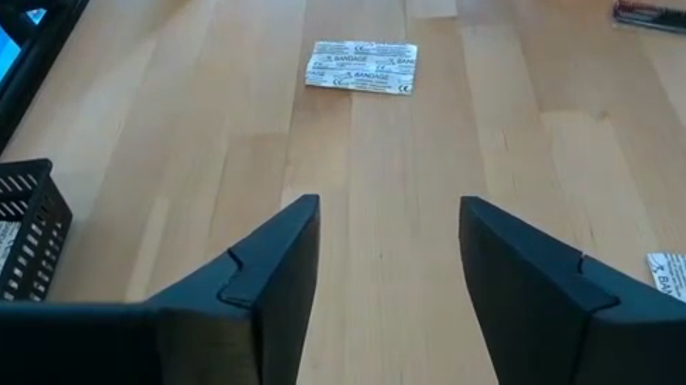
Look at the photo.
Is the flat foil sachet at pixel (363,68) at a distance of less than 200 mm from the tips of the gripper fingers?
A: Yes B: No
Answer:
B
